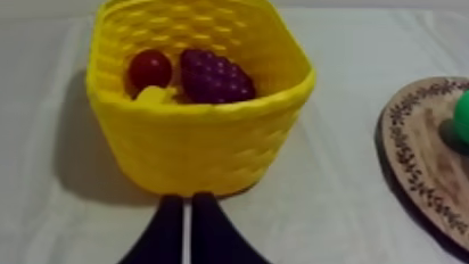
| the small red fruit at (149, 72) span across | 4.8 cm |
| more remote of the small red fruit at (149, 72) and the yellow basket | the small red fruit |
